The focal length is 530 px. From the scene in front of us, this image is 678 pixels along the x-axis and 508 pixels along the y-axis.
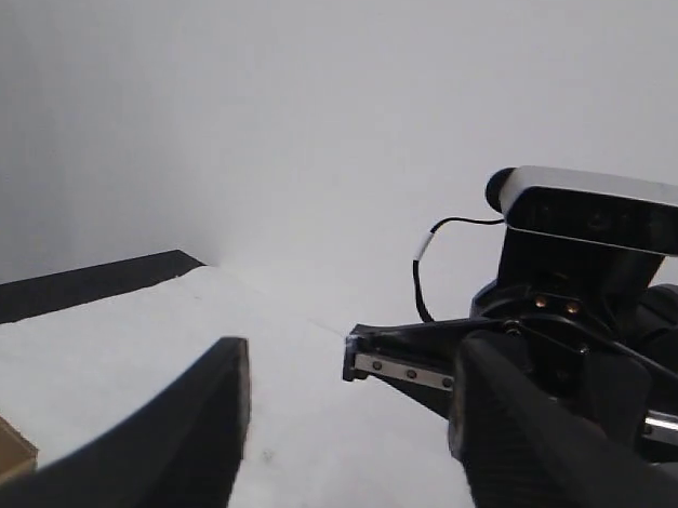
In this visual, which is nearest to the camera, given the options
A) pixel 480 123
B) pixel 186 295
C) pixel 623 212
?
pixel 623 212

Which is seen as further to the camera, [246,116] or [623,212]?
[246,116]

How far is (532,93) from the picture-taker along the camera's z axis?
655 millimetres

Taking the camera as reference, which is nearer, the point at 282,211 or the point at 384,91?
the point at 384,91

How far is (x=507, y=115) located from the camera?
674 millimetres

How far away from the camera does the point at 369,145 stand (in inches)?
30.21

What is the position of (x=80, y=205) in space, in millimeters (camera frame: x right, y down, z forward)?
(-492, -92, 1024)

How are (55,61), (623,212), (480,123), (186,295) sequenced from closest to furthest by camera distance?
1. (623,212)
2. (480,123)
3. (186,295)
4. (55,61)

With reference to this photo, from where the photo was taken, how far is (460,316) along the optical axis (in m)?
0.780

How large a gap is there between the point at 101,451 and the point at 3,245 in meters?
1.246

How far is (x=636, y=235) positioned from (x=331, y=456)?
453 millimetres

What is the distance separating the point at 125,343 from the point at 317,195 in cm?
34.5

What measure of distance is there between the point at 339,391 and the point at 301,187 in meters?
0.313

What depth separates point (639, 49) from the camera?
591 millimetres

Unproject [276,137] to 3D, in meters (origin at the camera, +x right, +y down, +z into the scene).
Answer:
(-0.098, -0.182, 0.827)

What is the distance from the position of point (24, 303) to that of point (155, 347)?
157 mm

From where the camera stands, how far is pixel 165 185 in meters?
0.937

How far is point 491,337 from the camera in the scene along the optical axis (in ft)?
0.702

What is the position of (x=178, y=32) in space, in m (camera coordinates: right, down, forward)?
(-0.259, -0.358, 0.854)

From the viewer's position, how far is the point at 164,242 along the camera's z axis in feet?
3.169

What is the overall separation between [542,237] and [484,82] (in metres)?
0.493

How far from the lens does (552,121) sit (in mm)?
654
